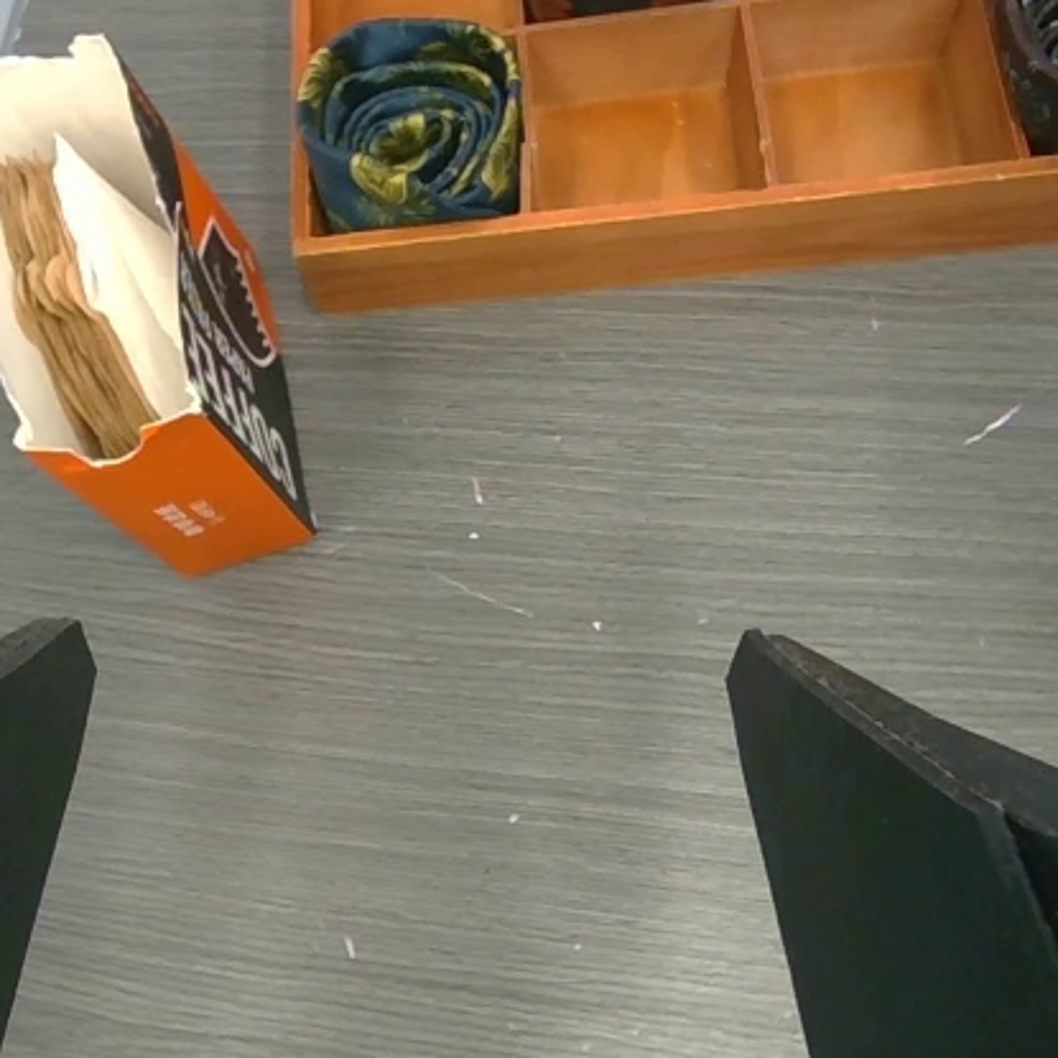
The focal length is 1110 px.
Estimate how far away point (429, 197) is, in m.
0.384
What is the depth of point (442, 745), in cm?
38.5
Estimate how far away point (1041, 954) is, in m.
0.076
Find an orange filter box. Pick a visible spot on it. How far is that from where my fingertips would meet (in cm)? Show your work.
Where the fingertips would meet: pixel (401, 656), depth ≈ 14.9 cm
Orange filter box: pixel (200, 493), depth ≈ 34.3 cm
Ahead = object depth - fingertip depth = 34.3 - 14.9 = 19.4 cm
Right of the fingertips ≈ -6.6 cm
Down from the fingertips ≈ -2.7 cm
Distance = sqrt(ahead^2 + right^2 + down^2) = sqrt(19.4^2 + (-6.6)^2 + (-2.7)^2) = 20.7 cm
